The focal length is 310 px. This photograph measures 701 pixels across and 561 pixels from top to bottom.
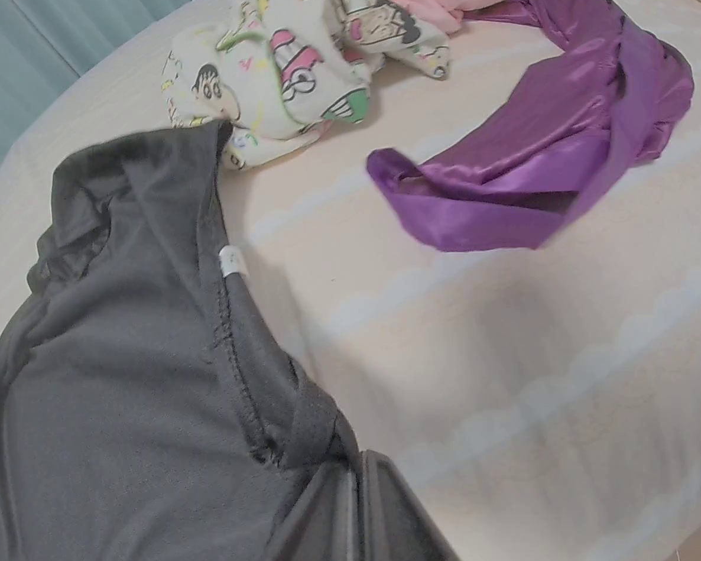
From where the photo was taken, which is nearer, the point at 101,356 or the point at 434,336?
the point at 434,336

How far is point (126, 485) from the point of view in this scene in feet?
0.383

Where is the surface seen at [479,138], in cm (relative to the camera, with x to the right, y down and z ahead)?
(7.5, -8.3, 16.2)

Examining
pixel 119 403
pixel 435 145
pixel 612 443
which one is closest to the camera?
pixel 612 443

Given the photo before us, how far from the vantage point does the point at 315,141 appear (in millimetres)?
208

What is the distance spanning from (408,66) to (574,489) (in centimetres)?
30.0

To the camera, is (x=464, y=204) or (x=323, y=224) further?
(x=323, y=224)

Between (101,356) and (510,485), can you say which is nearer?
(510,485)

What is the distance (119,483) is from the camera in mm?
117

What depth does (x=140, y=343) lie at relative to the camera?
15.0cm

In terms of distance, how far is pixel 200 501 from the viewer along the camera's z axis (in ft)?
0.348

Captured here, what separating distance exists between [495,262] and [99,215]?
274mm

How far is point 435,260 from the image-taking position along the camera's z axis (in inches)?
5.89

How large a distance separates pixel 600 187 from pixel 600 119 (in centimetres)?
3.9

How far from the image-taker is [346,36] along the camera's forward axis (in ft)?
0.539

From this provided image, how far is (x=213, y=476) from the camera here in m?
0.111

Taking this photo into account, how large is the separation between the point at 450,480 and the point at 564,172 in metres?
0.142

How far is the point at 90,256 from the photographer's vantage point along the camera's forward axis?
0.624 feet

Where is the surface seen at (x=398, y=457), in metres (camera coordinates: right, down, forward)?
(0.020, 0.073, 0.115)

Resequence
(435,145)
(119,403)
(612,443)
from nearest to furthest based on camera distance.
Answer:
(612,443)
(119,403)
(435,145)

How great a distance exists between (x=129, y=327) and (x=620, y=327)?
0.856ft

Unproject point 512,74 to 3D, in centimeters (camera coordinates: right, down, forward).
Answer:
(12.8, -16.4, 20.0)

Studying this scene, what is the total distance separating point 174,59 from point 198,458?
29.0 cm
